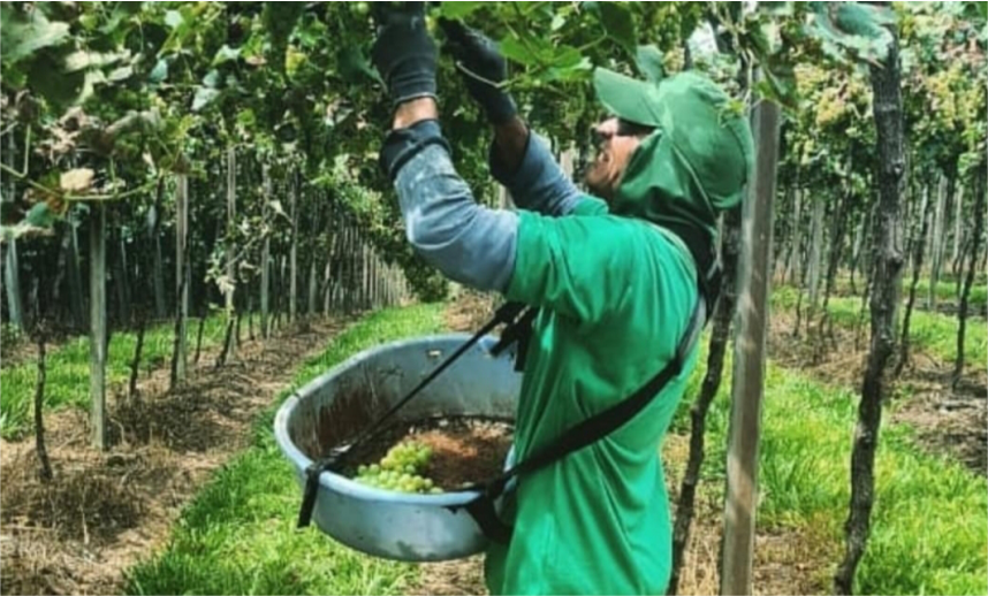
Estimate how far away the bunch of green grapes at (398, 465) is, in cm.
186.3
